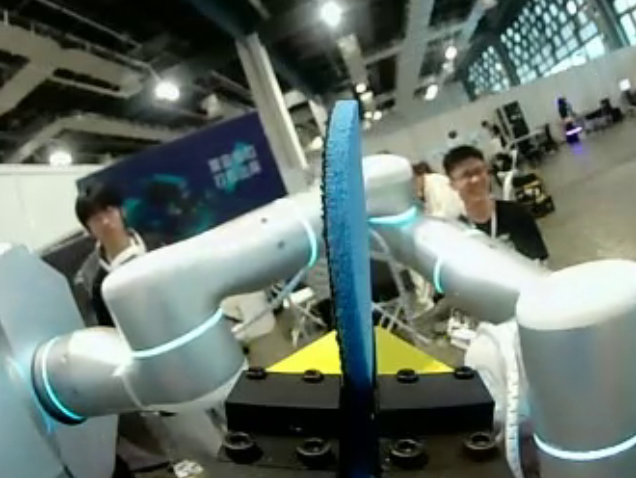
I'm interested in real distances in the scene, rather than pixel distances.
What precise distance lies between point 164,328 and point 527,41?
822.0 centimetres

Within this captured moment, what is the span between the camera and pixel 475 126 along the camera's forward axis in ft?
21.062

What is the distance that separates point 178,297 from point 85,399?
0.683 feet

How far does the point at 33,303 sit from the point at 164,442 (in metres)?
2.287

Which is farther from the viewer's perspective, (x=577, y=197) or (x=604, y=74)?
(x=604, y=74)

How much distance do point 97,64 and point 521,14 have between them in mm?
7659

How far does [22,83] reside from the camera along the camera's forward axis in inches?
166.70

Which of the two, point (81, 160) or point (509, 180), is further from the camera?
point (81, 160)

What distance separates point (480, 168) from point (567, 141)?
611.9cm

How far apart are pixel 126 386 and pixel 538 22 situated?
839.0 cm

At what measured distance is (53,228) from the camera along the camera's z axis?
9.576ft

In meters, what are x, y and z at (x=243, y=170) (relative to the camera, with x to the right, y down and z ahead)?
(-0.367, -0.328, 1.953)

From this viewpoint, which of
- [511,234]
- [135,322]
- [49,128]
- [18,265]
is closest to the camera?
[135,322]

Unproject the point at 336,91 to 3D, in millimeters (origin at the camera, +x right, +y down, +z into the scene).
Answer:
(305, -2653, 6993)

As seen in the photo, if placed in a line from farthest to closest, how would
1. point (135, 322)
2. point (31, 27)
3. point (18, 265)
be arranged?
point (31, 27)
point (18, 265)
point (135, 322)

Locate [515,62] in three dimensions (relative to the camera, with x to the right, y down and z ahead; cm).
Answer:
(371.0, -326.8, 647.6)

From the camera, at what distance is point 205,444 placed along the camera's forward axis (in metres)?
1.535

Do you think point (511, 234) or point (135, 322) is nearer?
point (135, 322)

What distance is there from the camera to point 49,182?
3.010 meters

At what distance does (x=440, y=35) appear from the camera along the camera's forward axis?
653.8 centimetres

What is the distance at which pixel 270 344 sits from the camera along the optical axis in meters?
4.454

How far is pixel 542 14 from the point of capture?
6019mm

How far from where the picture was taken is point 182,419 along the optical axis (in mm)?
1520
